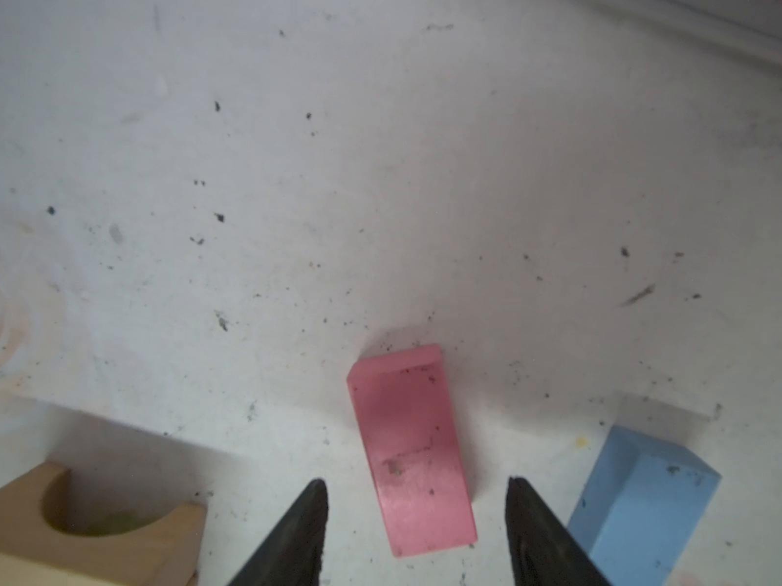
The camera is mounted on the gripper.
<question>To guide a person at the camera from the blue brick near <649, 489> to the pink block near <399, 389>, do I say go left or right?</question>
<answer>Left</answer>
<question>From the camera's view, a person staring at the blue brick near <649, 489> hears 'look at the pink block near <399, 389>'. Which way do they turn, left or right?</question>
<answer>Left</answer>
